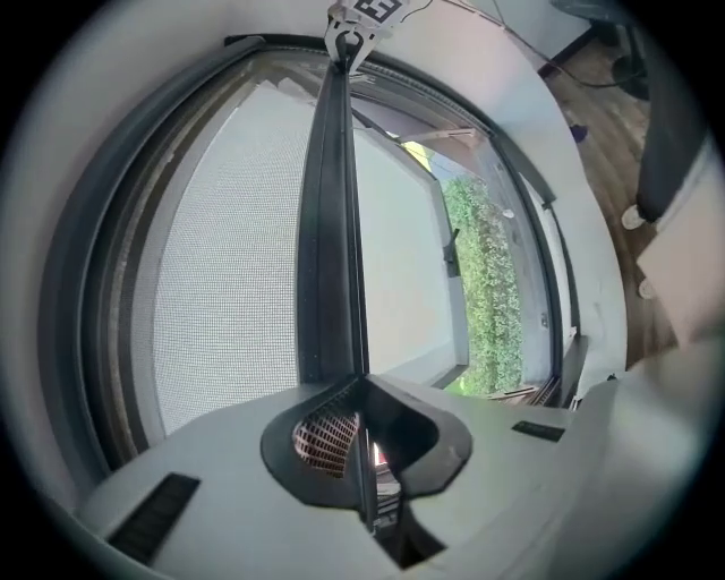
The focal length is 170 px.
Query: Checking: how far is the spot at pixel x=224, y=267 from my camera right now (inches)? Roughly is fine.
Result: 8 in
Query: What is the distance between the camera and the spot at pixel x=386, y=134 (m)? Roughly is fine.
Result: 0.46 m
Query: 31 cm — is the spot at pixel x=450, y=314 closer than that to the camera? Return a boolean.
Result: false
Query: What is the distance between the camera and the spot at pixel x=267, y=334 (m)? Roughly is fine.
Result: 0.21 m
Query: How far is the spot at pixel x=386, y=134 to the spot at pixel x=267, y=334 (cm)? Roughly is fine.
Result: 67 cm
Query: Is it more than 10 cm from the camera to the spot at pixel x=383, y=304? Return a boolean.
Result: true
